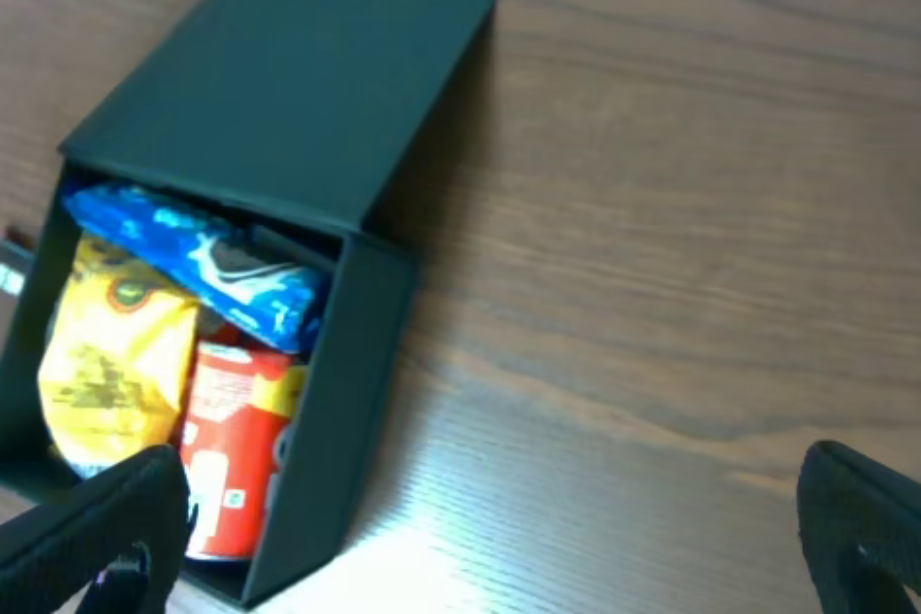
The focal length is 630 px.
Query: How much is the width of the blue foil snack packet at [259, 290]?
Result: 0.039m
Query: What distance separates the blue foil snack packet at [259, 290] from the camera?
Result: 0.301m
Query: What's the z-distance of the yellow snack packet at [115, 362] from the camera?
Result: 0.337m
